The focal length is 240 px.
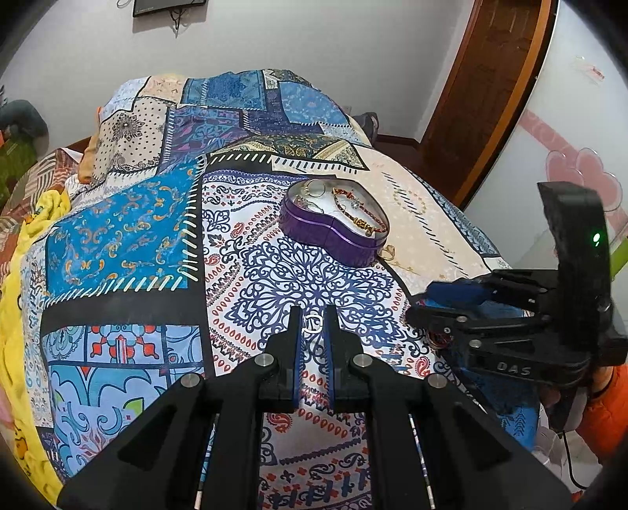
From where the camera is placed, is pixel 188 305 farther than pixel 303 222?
No

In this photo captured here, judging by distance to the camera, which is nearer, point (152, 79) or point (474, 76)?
point (152, 79)

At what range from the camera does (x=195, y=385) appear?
6.2 centimetres

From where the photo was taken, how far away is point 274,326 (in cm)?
15.8

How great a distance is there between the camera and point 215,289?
178mm

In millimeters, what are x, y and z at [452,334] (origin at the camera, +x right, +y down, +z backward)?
(88, 52, -129)

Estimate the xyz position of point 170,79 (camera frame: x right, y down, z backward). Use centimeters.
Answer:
(-46.1, -55.6, -51.4)

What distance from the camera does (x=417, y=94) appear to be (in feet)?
5.311

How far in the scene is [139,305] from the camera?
138 mm

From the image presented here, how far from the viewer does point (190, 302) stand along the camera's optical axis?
160 mm

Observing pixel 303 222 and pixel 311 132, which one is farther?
pixel 311 132

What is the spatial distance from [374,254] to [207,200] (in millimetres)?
168

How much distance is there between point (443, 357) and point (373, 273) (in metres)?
0.096

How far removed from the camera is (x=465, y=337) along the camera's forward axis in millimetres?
116

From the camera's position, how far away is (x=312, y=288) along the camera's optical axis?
18.6 centimetres

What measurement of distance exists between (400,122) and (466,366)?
2.242 metres

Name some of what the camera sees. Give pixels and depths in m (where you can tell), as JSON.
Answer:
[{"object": "small silver ring", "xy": [313, 324]}, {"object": "purple heart-shaped tin", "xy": [334, 232], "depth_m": 0.202}, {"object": "bed", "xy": [137, 235], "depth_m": 0.193}]

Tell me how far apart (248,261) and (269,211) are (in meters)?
0.062
